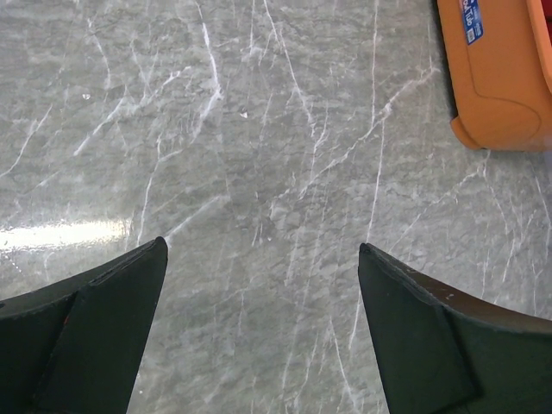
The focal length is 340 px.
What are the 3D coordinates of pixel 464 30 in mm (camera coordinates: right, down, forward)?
(297, -279, 522)

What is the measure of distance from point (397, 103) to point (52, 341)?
21.57 inches

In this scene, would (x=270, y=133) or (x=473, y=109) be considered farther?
(x=473, y=109)

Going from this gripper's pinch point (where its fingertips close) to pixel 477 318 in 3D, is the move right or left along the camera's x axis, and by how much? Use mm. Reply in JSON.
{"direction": "right", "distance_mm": 49}

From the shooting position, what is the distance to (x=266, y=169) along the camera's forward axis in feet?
1.395

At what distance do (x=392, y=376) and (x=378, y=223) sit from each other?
0.388 m

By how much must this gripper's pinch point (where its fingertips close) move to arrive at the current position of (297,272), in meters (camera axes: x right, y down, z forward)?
(0.035, 0.060, 0.270)

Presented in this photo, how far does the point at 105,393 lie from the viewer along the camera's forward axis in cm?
9.8

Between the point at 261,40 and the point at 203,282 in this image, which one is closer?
the point at 203,282

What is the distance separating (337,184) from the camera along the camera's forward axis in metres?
0.461

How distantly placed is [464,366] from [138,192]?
0.355 m

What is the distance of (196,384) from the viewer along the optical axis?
355 millimetres

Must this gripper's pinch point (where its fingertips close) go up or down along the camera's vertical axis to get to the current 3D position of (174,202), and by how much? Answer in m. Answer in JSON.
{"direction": "up", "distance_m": 0.025}

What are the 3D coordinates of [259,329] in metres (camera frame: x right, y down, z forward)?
(-0.018, 0.139, 0.389)

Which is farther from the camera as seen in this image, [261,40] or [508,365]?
[261,40]

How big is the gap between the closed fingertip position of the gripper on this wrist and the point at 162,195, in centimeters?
25.6

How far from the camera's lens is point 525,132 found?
18.86 inches

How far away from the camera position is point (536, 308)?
1.873ft

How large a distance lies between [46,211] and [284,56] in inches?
13.64

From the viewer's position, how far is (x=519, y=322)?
0.230 feet

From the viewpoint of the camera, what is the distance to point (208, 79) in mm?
416

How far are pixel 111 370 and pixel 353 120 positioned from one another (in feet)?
1.498

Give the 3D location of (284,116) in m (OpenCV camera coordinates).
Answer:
(0.012, -0.124, 0.448)

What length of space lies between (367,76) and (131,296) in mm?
500

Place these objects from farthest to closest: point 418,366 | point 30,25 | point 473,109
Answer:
point 473,109
point 30,25
point 418,366

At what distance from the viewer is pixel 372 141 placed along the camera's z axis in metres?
0.496

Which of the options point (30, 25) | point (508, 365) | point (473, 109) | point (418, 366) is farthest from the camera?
point (473, 109)
